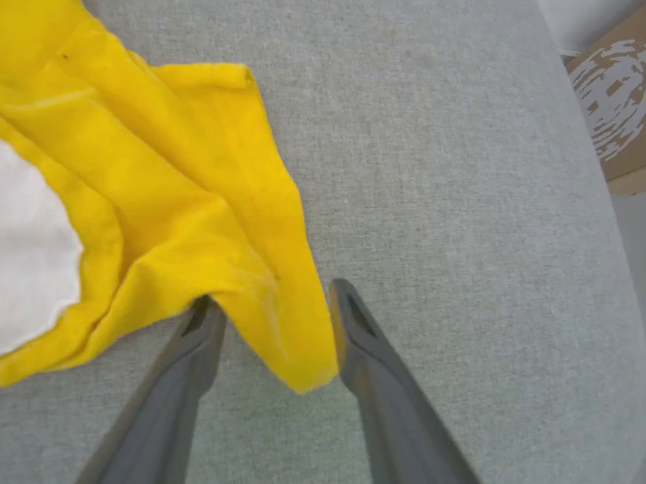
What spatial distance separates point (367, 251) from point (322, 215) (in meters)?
0.024

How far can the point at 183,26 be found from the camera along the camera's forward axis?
0.138 metres

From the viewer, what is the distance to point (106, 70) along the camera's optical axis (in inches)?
4.33

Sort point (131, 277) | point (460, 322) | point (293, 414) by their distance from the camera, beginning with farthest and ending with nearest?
point (460, 322) → point (293, 414) → point (131, 277)

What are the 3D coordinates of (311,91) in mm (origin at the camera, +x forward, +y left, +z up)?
(152, 5, 66)

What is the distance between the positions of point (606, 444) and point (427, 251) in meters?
0.132

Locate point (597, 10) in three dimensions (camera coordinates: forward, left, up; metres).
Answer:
(0.627, -0.474, 0.401)

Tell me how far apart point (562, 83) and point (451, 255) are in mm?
150

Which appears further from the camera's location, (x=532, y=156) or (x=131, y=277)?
(x=532, y=156)

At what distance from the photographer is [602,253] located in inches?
7.89

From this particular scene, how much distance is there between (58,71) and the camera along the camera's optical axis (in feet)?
0.350

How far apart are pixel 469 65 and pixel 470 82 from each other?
1.1 centimetres

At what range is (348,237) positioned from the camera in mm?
143

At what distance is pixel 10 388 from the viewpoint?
0.094 meters

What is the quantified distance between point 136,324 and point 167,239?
2.8cm

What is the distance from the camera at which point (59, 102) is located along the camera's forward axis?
98 mm

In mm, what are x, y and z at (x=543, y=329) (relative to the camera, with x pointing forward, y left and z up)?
(173, -103, -41)

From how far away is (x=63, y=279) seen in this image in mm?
93

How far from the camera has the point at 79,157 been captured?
0.325 ft

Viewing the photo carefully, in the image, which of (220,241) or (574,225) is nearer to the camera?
(220,241)

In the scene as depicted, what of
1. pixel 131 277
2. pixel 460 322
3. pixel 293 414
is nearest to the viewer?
pixel 131 277

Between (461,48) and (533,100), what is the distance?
0.052 m

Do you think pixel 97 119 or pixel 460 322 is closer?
pixel 97 119
